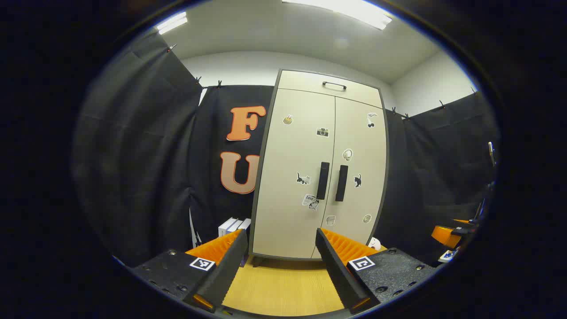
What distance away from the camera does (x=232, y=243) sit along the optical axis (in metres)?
0.107

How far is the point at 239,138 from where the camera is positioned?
99.3cm

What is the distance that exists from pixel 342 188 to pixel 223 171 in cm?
82.6

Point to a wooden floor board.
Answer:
[283,283]

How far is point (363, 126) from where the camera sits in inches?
20.56

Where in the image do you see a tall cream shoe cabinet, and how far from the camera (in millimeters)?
[319, 173], 506 millimeters

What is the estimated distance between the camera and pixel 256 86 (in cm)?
105.8

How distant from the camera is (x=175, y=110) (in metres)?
0.683

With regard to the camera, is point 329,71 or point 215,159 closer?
point 215,159

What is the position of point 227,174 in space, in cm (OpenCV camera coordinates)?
(-39.7, 10.4, 97.3)

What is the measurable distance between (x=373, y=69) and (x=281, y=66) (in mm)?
1480

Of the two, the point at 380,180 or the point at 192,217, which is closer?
the point at 380,180

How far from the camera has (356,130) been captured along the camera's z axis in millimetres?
521

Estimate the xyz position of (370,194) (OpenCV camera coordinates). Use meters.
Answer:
(0.356, 0.150, 0.481)

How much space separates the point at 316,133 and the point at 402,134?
3.878ft

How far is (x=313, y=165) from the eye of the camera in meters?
0.510

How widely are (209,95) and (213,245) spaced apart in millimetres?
1324

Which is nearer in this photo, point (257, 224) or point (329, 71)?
point (257, 224)

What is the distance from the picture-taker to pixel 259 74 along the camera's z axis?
1.123 metres
